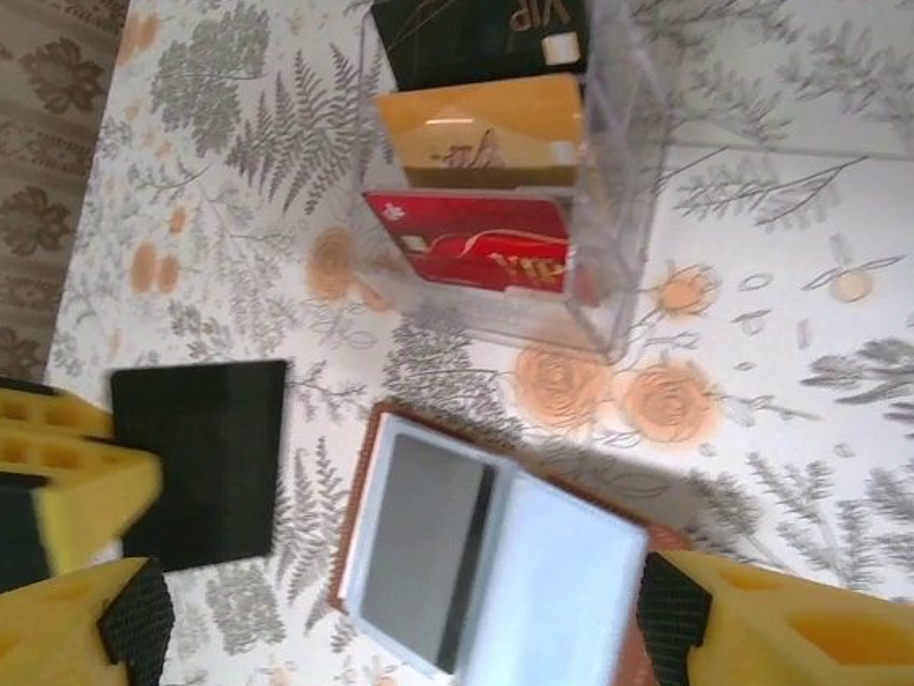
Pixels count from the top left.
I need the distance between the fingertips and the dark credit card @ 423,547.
179 mm
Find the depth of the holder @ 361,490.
300 mm
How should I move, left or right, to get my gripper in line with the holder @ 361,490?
left
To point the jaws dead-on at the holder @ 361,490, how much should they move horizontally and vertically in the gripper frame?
left by 17 mm, down by 118 mm
